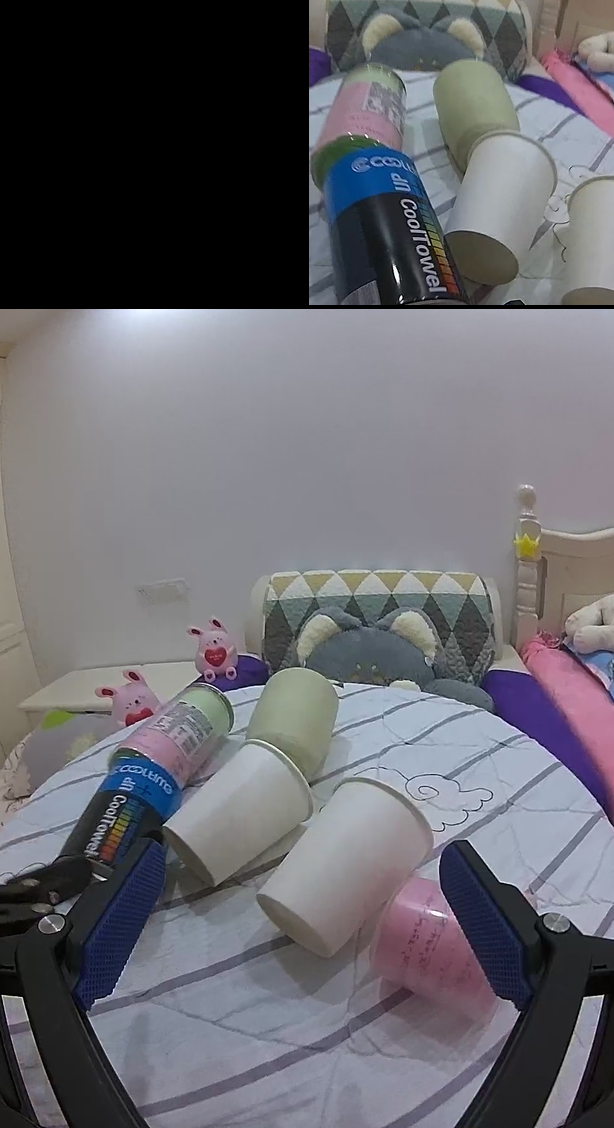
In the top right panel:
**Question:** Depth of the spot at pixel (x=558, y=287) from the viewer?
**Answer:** About 20.8 centimetres.

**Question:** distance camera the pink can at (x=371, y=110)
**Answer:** About 22.4 centimetres.

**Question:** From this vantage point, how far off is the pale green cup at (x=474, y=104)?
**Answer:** About 28.0 centimetres.

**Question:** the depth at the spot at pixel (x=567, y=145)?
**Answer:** About 37.6 centimetres.

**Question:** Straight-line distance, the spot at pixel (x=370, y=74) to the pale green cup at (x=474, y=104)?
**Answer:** About 9.6 centimetres.

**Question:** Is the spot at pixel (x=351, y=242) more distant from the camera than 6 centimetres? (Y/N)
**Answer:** Y.

